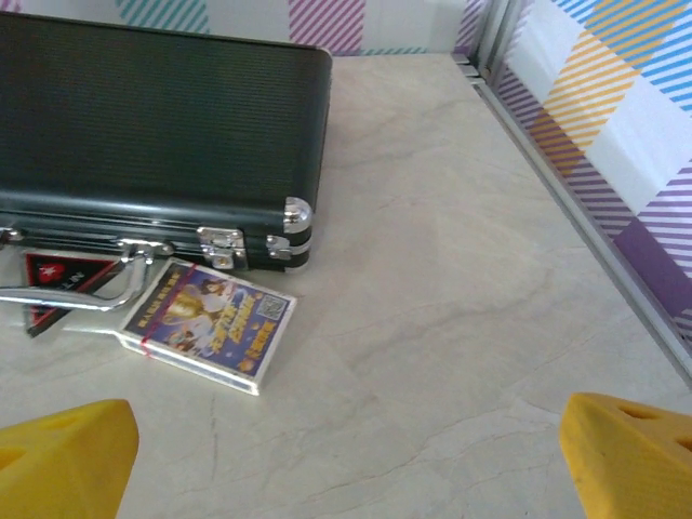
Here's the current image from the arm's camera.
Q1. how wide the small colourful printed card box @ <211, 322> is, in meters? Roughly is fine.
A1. 0.06 m

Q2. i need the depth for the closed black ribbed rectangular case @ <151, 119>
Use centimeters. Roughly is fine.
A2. 28 cm

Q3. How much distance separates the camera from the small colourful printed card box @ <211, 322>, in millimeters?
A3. 249 mm

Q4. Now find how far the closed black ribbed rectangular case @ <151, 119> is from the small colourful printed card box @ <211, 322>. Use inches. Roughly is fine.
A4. 6 in

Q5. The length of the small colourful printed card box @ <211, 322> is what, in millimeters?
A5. 86 mm

